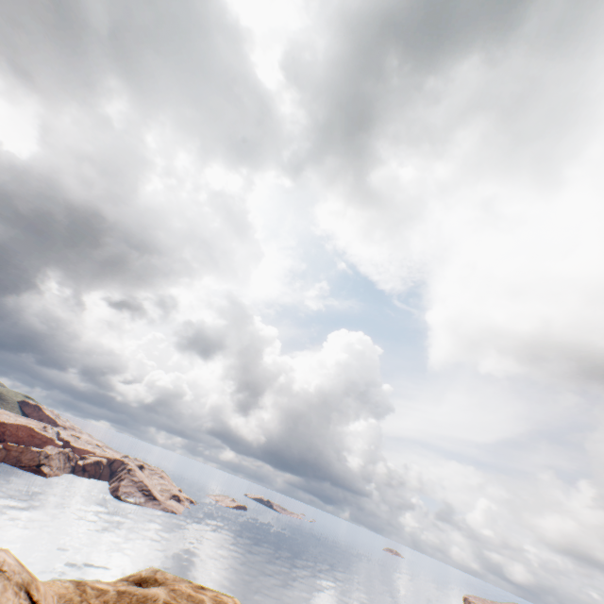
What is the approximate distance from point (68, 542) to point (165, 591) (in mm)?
101692

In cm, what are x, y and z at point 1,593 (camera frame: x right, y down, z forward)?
(-284, 275, 285)

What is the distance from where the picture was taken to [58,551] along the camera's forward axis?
67.2 metres

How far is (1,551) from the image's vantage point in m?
3.53

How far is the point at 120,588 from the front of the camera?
5082 mm

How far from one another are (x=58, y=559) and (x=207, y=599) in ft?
302

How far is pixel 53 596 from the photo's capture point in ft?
11.3

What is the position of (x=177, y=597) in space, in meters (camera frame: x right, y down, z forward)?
(-2.14, 5.10, 5.20)

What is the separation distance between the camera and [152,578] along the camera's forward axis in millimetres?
6094

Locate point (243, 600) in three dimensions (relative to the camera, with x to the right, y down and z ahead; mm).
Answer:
(-14810, 76220, 77062)

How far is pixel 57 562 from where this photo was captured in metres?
62.9

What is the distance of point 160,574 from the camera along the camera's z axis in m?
6.28

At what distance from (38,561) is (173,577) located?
88.1 m

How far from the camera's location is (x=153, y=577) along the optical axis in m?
6.16

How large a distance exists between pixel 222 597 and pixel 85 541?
344 feet

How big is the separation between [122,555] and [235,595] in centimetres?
3074

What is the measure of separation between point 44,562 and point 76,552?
9835 mm

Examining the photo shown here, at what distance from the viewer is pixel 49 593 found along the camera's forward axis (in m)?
3.45
